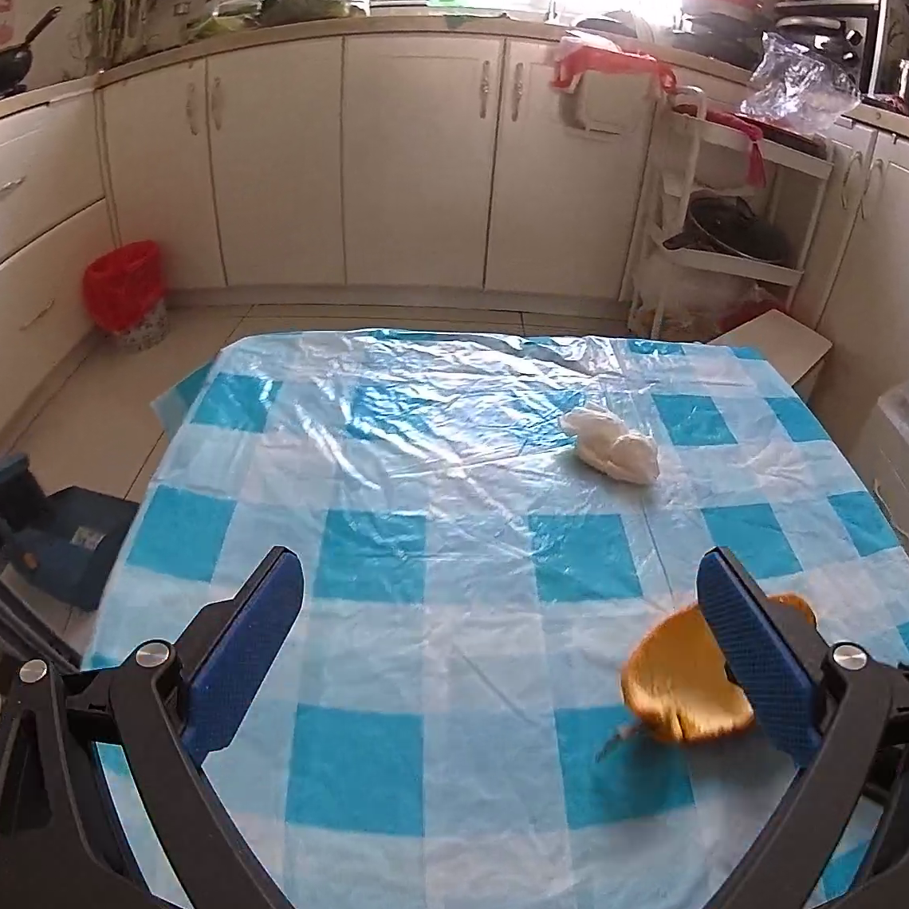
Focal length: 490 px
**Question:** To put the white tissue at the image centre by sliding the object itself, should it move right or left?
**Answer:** Left

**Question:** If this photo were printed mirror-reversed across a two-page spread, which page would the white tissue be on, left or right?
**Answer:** Left

